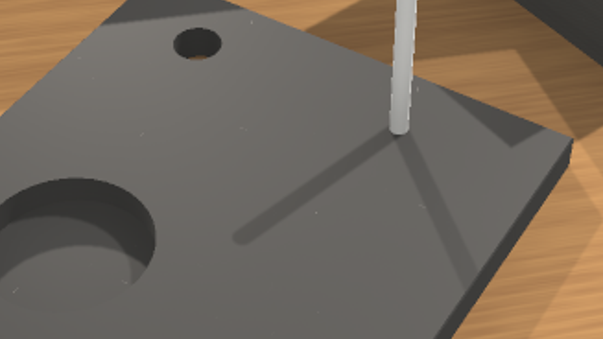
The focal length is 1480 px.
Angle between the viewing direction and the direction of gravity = 44 degrees
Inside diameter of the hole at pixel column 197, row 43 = 1.7cm
